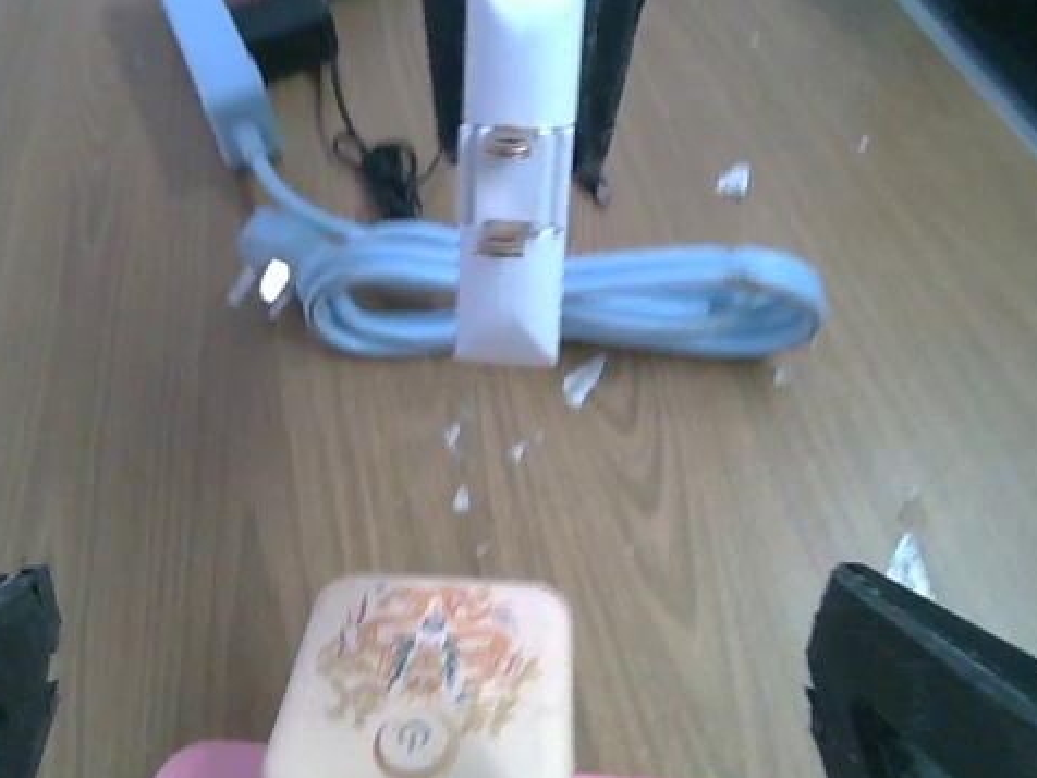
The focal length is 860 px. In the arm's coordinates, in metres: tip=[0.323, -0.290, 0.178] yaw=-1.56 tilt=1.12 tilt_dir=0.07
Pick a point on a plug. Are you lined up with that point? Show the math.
Plug: pixel (515, 114)
Where the gripper would land, going straight down: (481, 761)
Offset right in the picture ≈ 0.016 m
Offset up in the picture ≈ 0.063 m
Picture right, in the arm's axes = (cos(yaw), sin(yaw)) = (cos(-1.56), sin(-1.56)) = (0.011, -1.000)
Picture up, in the arm's axes = (-sin(yaw), cos(yaw)) = (1.000, 0.011)
Move = offset right · picture right + offset up · picture up = 0.016 · (0.011, -1.000) + 0.063 · (1.000, 0.011) = (0.063, -0.015) m
Goal = tip + move = (0.323, -0.290) + (0.063, -0.015) = (0.386, -0.305) m
Distance to move = √(0.063² + (-0.015)²) = 0.065 m
Lined up (within 0.02 m)? 0.065 ≥ 0.02, so no
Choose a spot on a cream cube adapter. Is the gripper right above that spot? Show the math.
Cream cube adapter: pixel (419, 689)
Where the gripper would land, going straight down: (481, 761)
Offset right in the picture ≈ -0.011 m
Offset up in the picture ≈ 0.013 m
Picture right, in the arm's axes = (cos(yaw), sin(yaw)) = (cos(-1.56), sin(-1.56)) = (0.011, -1.000)
Picture up, in the arm's axes = (-sin(yaw), cos(yaw)) = (1.000, 0.011)
Move = offset right · picture right + offset up · picture up = -0.011 · (0.011, -1.000) + 0.013 · (1.000, 0.011) = (0.013, 0.011) m
Goal = tip + move = (0.323, -0.290) + (0.013, 0.011) = (0.336, -0.279) m
Distance to move = √(0.013² + 0.011²) = 0.017 m
Lined up (within 0.02 m)? 0.017 < 0.02, so yes
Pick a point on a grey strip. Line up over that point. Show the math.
Grey strip: pixel (212, 27)
Where the gripper would land, going straight down: (481, 761)
Offset right in the picture ≈ -0.113 m
Offset up in the picture ≈ 0.322 m
Picture right, in the arm's axes = (cos(yaw), sin(yaw)) = (cos(-1.56), sin(-1.56)) = (0.011, -1.000)
Picture up, in the arm's axes = (-sin(yaw), cos(yaw)) = (1.000, 0.011)
Move = offset right · picture right + offset up · picture up = -0.113 · (0.011, -1.000) + 0.322 · (1.000, 0.011) = (0.321, 0.117) m
Goal = tip + move = (0.323, -0.290) + (0.321, 0.117) = (0.644, -0.173) m
Distance to move = √(0.321² + 0.117²) = 0.342 m
Lined up already (within 0.02 m)? 0.342 ≥ 0.02, so no
